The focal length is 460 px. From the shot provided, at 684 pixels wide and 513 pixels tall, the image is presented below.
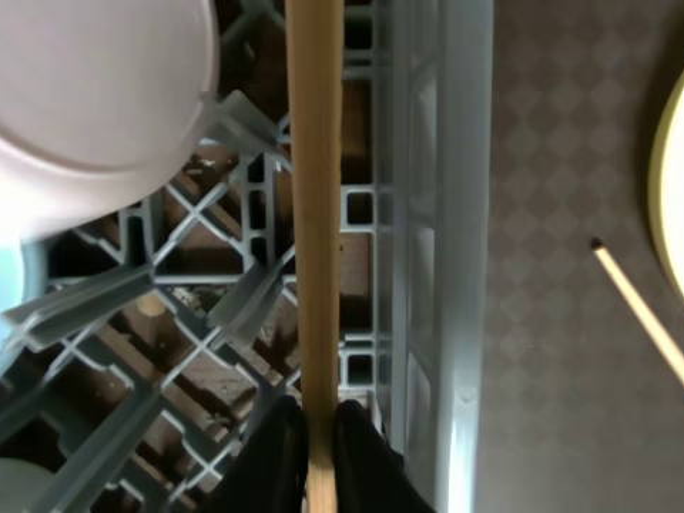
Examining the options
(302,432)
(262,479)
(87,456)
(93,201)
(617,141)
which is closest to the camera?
(262,479)

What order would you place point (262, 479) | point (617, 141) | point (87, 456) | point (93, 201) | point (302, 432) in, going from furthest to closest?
point (617, 141) → point (87, 456) → point (93, 201) → point (302, 432) → point (262, 479)

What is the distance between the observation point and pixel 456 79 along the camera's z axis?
3.85 inches

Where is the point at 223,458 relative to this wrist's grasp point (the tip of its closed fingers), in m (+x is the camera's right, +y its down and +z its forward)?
(-0.045, 0.052, 0.098)

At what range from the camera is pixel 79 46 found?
100 mm

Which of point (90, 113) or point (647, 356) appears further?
point (647, 356)

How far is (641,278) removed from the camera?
20.5 cm

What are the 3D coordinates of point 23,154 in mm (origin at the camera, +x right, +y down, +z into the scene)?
(-65, -21, 91)

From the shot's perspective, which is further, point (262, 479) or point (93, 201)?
point (93, 201)

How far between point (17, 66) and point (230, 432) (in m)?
0.16

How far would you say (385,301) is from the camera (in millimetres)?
180

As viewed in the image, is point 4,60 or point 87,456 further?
point 87,456

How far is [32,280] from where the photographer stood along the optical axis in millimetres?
140

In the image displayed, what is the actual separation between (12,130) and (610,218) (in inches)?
8.33

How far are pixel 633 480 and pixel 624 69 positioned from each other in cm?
18.4

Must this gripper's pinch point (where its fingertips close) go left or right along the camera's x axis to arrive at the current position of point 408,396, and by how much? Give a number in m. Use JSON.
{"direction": "right", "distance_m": 0.027}

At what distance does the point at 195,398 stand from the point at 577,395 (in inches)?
6.79

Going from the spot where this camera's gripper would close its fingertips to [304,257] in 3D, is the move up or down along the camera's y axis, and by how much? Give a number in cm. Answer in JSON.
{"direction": "up", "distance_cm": 3.4}

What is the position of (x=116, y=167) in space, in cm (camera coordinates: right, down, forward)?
(-5.5, -2.2, 11.0)

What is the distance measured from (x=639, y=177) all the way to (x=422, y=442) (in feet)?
0.48

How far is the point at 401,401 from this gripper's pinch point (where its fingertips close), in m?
0.07

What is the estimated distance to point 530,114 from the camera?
194 millimetres

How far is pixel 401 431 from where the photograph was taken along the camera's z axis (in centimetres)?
15.7

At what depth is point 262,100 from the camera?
186 millimetres

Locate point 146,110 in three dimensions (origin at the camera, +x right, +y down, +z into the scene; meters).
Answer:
(-0.050, -0.037, 0.116)

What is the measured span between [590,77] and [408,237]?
0.12 m

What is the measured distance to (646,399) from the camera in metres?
0.21
